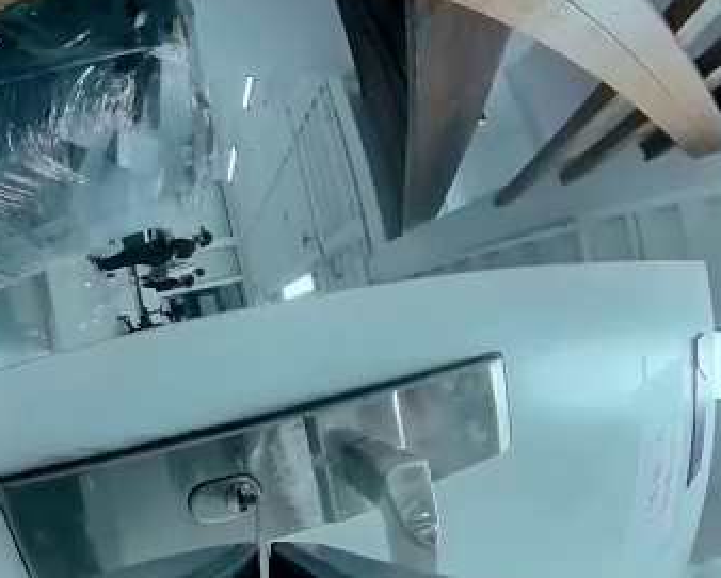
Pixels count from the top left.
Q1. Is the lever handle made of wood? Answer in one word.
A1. No

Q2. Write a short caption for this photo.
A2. Wrist-camera view of a white door's metal lever handle

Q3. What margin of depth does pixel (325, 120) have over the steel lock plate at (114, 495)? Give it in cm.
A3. 269.9 cm

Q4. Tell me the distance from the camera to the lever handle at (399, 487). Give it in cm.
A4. 11.5 cm

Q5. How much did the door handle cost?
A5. The photo can't show what the handle cost.

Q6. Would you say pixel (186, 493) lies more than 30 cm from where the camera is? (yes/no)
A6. no

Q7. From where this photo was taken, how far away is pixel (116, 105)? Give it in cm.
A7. 48.5 cm

